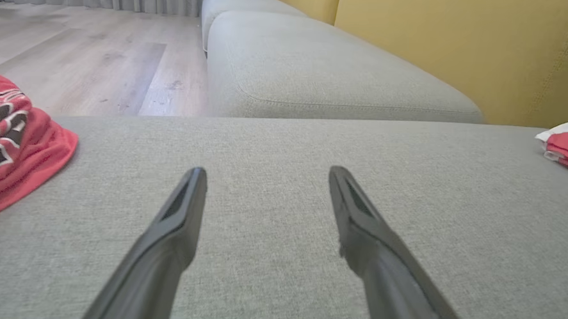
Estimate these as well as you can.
### Depth-wise, how much farther is pixel (259, 7) than pixel (195, 205) (millimetres)?
1488

### Next: pixel (379, 169) or pixel (545, 266), which is closer to the camera?
pixel (545, 266)

### From the camera's point of view, is pixel (323, 258) or pixel (357, 227) farther away?
pixel (323, 258)

### Checking: how far is pixel (204, 261) from my camera right now (millimetres)?
174

